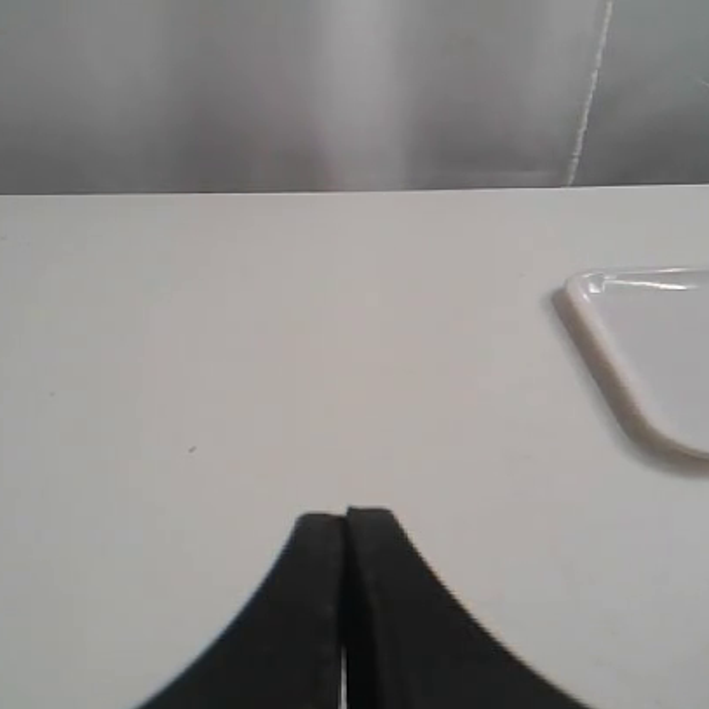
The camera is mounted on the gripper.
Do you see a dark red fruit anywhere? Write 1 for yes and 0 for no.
0
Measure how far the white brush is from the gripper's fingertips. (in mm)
I can't spot any white brush.
